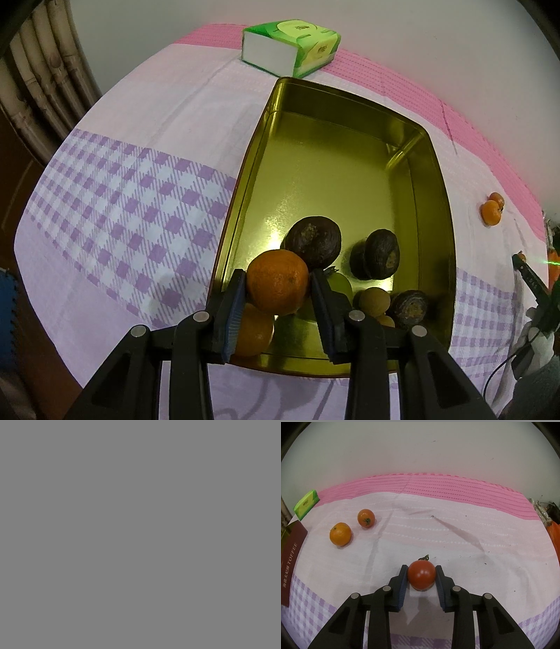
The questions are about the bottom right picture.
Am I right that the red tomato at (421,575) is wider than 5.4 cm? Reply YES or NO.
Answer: NO
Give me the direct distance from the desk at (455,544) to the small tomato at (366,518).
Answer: 13.9 cm
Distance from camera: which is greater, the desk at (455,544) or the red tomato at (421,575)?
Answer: the desk
